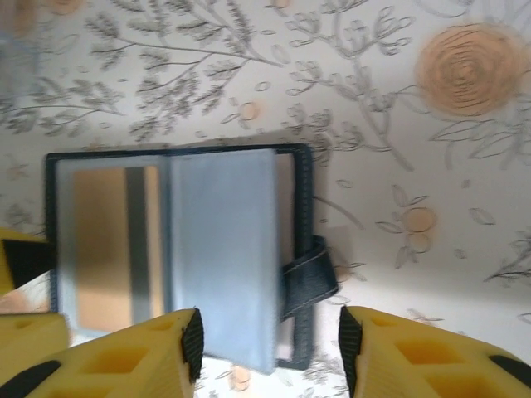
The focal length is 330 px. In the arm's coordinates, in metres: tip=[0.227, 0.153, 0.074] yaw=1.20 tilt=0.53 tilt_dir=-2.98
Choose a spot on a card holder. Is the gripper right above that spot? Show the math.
Card holder: pixel (309, 278)
Where the gripper would land: (304, 281)
Error right in the image ≈ 0.002 m
Error up in the image ≈ 0.001 m
Image right, in the arm's axes = (cos(yaw), sin(yaw)) = (cos(1.20), sin(1.20)) = (0.362, 0.932)
Image up, in the arm's axes = (-sin(yaw), cos(yaw)) = (-0.932, 0.362)
Move = error right * image right + error up * image up = 0.002 * (0.362, 0.932) + 0.001 * (-0.932, 0.362) = (0.000, 0.002) m
Target = tip + move = (0.227, 0.153) + (0.000, 0.002) = (0.227, 0.155) m
Length of the move = sqrt(0.000^2 + 0.002^2) = 0.002 m
Lined up (within 0.02 m)? 0.002 < 0.02, so yes
